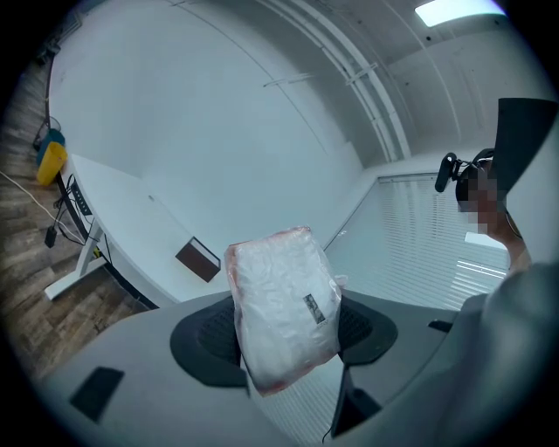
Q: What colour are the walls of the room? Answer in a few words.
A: White
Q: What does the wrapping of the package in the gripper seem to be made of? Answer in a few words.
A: Clear or whitish plastic
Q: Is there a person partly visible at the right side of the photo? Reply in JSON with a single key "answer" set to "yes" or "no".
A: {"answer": "yes"}
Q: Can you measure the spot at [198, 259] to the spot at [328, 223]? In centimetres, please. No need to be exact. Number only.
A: 108
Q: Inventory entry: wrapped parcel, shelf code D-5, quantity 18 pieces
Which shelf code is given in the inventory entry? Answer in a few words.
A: D-5
